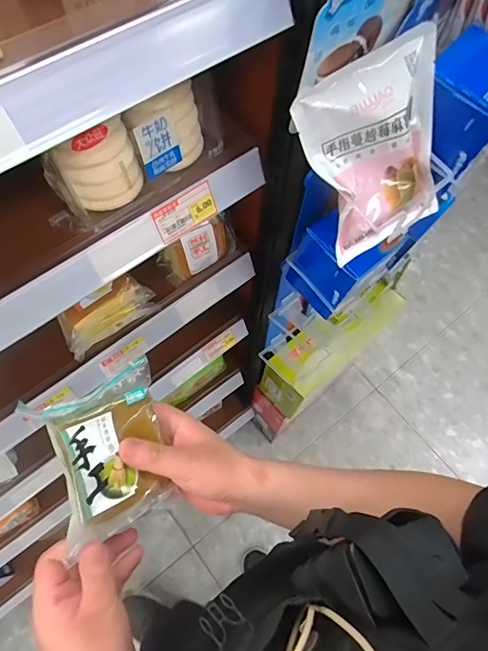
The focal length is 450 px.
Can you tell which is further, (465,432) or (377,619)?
(465,432)

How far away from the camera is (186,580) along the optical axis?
140.6 centimetres

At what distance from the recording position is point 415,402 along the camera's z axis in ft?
5.344

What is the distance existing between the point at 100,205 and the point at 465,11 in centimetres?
38.9

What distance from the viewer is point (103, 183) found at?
0.397 m

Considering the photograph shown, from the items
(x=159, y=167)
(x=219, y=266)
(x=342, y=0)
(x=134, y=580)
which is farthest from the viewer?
(x=134, y=580)

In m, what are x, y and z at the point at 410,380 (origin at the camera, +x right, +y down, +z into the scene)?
(0.619, 0.204, 1.659)

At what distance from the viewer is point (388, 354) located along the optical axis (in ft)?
5.580

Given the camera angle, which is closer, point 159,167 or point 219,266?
point 159,167

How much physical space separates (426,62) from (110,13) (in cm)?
25.4

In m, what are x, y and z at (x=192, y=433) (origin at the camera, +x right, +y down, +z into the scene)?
(-0.049, 0.104, 0.427)

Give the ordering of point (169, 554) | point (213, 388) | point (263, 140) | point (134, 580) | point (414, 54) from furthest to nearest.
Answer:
point (169, 554), point (134, 580), point (213, 388), point (263, 140), point (414, 54)

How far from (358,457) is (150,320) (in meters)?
1.193

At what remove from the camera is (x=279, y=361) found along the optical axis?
2.978ft

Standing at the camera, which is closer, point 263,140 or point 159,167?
point 159,167

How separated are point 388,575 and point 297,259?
36.0 centimetres

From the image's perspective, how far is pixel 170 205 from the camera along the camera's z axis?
17.42 inches

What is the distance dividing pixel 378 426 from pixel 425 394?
8.53 inches

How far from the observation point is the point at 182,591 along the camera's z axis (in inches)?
55.18

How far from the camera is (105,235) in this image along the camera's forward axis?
417 millimetres

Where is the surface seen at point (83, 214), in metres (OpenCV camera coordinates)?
(-0.145, -0.100, 0.404)

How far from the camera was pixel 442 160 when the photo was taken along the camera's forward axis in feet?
1.374

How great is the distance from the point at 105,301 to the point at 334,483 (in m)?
0.325
